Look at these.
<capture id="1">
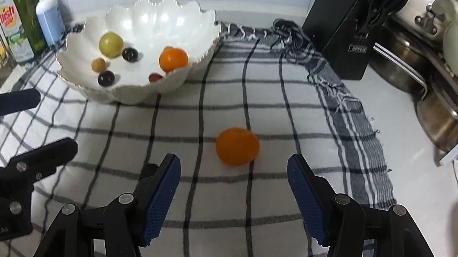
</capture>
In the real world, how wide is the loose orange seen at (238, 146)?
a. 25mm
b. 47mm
b
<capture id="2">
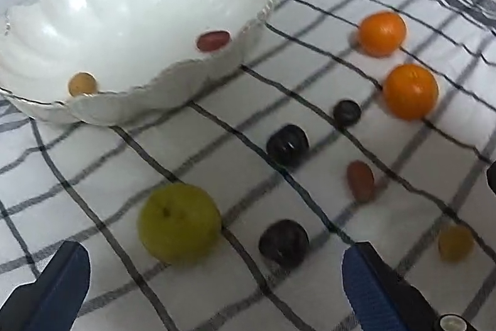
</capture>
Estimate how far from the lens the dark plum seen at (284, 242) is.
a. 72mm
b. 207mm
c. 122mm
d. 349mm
b
